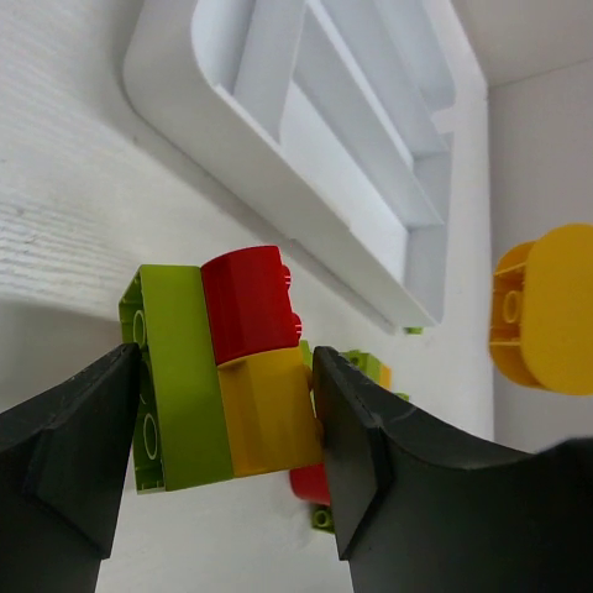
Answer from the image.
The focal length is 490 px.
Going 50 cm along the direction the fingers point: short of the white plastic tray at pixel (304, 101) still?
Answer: No.
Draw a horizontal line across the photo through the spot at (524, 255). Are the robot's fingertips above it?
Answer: No.
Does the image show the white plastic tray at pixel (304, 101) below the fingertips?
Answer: No.
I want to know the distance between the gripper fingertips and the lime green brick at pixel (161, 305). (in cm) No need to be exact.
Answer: ~3 cm.
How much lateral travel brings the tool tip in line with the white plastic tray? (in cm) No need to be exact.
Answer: 4 cm to the right.
